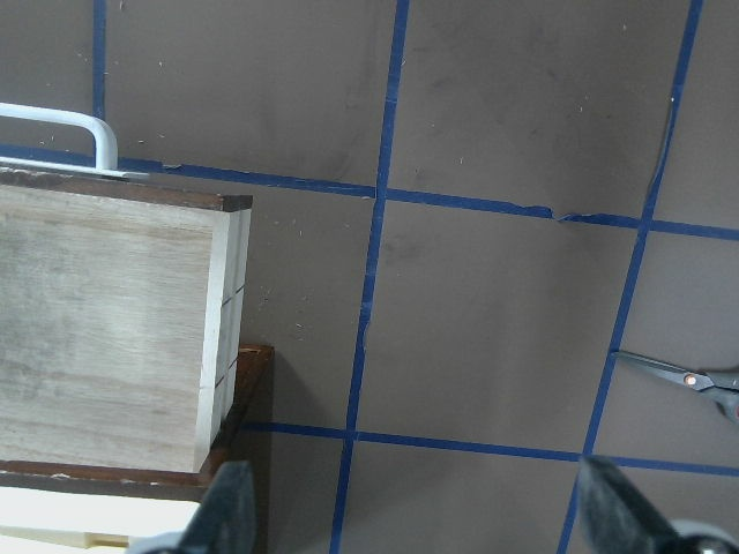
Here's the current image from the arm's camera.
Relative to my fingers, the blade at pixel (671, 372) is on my right.
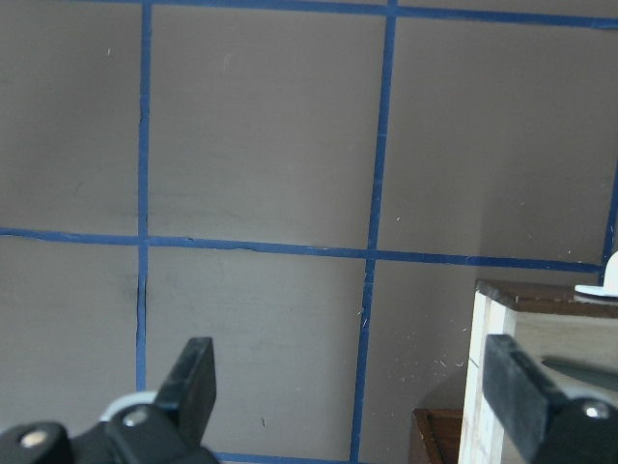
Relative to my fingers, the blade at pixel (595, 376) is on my right.
